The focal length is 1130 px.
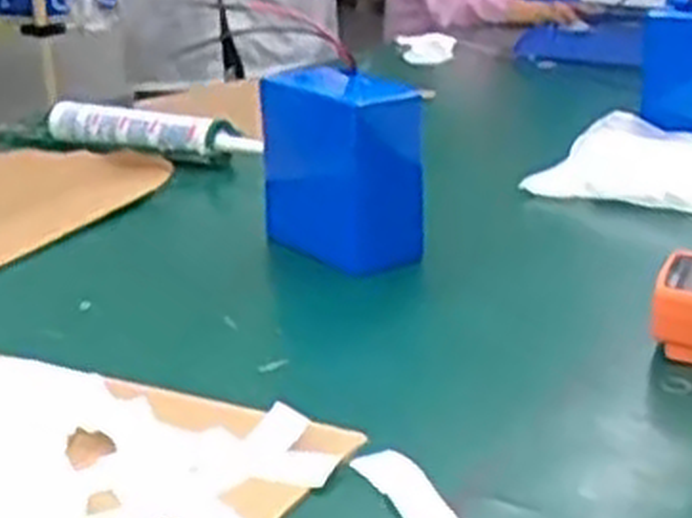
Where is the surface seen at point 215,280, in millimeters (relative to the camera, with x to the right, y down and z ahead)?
(-100, 16, 888)

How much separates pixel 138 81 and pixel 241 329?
4.555 feet

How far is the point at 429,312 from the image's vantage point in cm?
83.7

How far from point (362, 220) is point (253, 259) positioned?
93 millimetres

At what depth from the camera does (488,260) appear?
0.920 metres

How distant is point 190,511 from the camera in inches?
22.90

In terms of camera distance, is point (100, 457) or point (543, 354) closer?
point (100, 457)

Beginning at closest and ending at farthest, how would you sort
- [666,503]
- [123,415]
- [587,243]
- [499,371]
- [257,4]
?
[666,503]
[123,415]
[499,371]
[587,243]
[257,4]

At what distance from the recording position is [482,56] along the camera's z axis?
166.7cm

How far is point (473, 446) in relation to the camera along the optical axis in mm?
656

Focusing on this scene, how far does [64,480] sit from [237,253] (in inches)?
14.55

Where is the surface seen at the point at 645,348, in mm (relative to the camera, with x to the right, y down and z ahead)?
(206, 62, 766)

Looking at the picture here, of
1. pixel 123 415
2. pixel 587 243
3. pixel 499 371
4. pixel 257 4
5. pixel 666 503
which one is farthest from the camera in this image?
pixel 257 4

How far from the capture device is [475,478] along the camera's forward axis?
0.614 metres

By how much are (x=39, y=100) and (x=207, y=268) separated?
69.76 inches

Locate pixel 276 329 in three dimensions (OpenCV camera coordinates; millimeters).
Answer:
(-48, 49, 801)

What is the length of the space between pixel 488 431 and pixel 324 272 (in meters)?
0.261

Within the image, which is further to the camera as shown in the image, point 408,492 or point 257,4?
point 257,4

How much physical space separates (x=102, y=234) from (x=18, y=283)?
0.426 feet

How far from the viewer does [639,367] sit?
74.7 cm

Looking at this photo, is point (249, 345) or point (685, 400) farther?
point (249, 345)

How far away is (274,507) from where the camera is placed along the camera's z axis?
1.928 feet

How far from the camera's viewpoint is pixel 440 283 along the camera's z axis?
88.2cm
